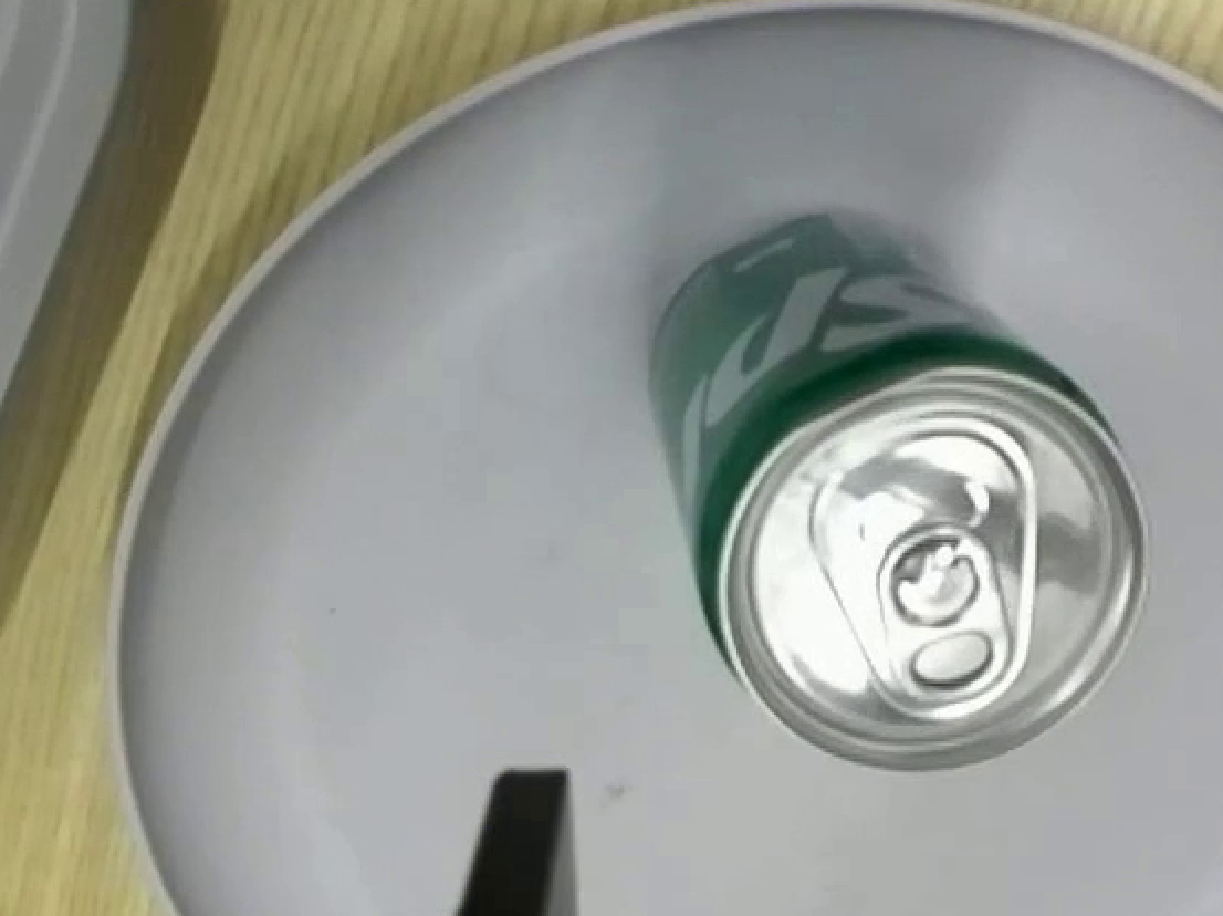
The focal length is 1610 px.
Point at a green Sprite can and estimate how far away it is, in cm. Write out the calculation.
Pixel: (912, 509)
Opposite edges: (691, 538), (1109, 433)
Size in pixels = sqrt((1109 - 691)**2 + (538 - 433)**2) = 431 px
Physical size ~ 5.2 cm
Distance = focal length * physical size / size in pixels = 1610 * 5.2 / 431 = 19.4 cm
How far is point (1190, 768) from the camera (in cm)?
33.4
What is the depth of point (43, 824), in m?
0.33
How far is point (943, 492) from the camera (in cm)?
19.5
